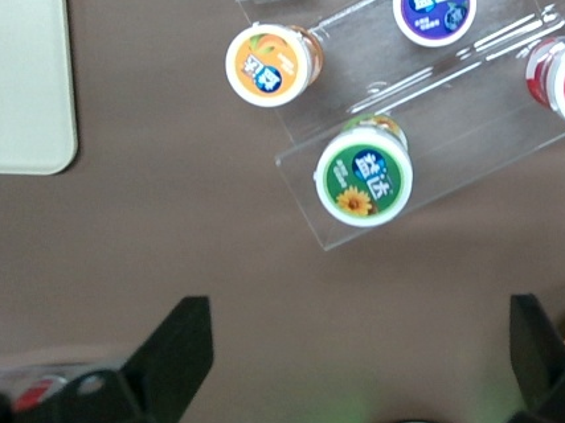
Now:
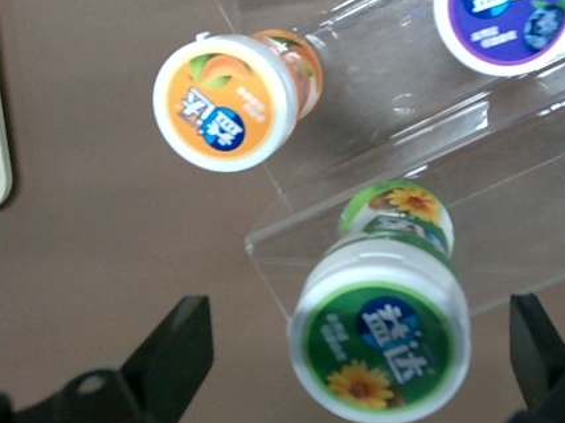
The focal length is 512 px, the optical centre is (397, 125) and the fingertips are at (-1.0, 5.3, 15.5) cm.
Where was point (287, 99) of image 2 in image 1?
[307, 62]
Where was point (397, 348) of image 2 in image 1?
[373, 178]
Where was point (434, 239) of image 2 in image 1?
[393, 136]
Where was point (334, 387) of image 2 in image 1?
[340, 204]
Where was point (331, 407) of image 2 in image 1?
[338, 216]
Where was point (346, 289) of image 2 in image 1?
[346, 146]
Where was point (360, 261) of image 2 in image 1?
[354, 133]
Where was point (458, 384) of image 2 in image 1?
[406, 199]
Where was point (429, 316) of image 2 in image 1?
[390, 160]
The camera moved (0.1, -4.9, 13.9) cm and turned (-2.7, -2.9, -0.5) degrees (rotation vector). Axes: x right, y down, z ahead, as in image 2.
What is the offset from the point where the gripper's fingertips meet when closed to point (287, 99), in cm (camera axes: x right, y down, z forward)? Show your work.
In image 1: (307, 62)
Lens distortion: small
Corrected for the turn = (307, 62) rotated by (2.7, 2.9, 0.5) degrees = (334, 37)
Shift in y = 37 - 99 = -62 px
Pixels from centre = 37 - 125 = -88 px
Depth = (focal length × move down - pixels from centre × move ahead) / shift = (512 × (-4.9) - (-88) × 13.9) / (-62) = (-2508.8 - (-1223.2)) / (-62) = -1285.6 / (-62) = 20.7 cm
Right of the camera = (x - centre x) × depth / focal length = (287 - 397) × 20.7 / 512 = -4.4 cm
Down from the camera = (y - centre y) × depth / focal length = (99 - 125) × 20.7 / 512 = -1.1 cm
Offset = (right, down, depth) - fingertips = (-4.4, -1.1, 20.7) - (-1.0, 5.3, 15.5) = (-3.4, -6.4, 5.2) cm
Between the fingers? no
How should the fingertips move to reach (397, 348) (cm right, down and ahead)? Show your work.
In image 1: (373, 178)
Lens distortion: small
Corrected for the turn = (373, 178) rotated by (2.7, 2.9, 0.5) degrees = (399, 154)
Shift in y = 154 - 348 = -194 px
Pixels from centre = 154 - 125 = 29 px
Depth = (focal length × move down - pixels from centre × move ahead) / shift = (512 × (-4.9) - 29 × 13.9) / (-194) = (-2508.8 - 403.1) / (-194) = -2911.9 / (-194) = 15.0 cm
Right of the camera = (x - centre x) × depth / focal length = (397 - 397) × 15.0 / 512 = 0.0 cm
Down from the camera = (y - centre y) × depth / focal length = (348 - 125) × 15.0 / 512 = 6.5 cm
Offset = (right, down, depth) - fingertips = (0.0, 6.5, 15.0) - (-1.0, 5.3, 15.5) = (1.0, 1.2, -0.5) cm
Between the fingers? maybe
